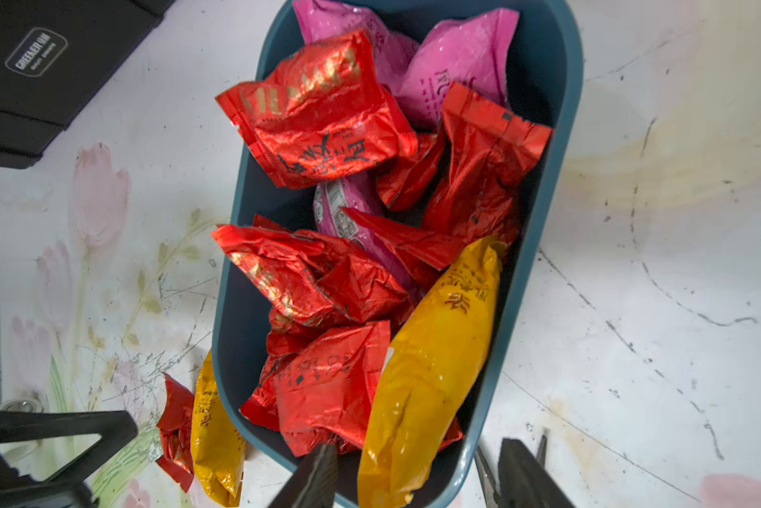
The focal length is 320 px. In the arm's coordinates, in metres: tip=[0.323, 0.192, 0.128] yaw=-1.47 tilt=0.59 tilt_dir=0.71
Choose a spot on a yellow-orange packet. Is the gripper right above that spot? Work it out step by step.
Yellow-orange packet: at (426, 374)
Where the gripper would land: (431, 437)
Gap right in the picture ≈ -0.004 m
Gap up in the picture ≈ 0.019 m
Picture right, in the arm's axes = (cos(yaw), sin(yaw)) = (cos(-1.47), sin(-1.47)) = (0.101, -0.995)
Picture up, in the arm's axes = (-sin(yaw), cos(yaw)) = (0.995, 0.101)
Move = gap right × picture right + gap up × picture up = -0.004 × (0.101, -0.995) + 0.019 × (0.995, 0.101) = (0.019, 0.006) m
New position = tip + move = (0.323, 0.192) + (0.019, 0.006) = (0.342, 0.198) m
Distance to move = √(0.019² + 0.006²) = 0.01992 m
Lined up (within 0.02 m)? 0.01992 < 0.02, so yes
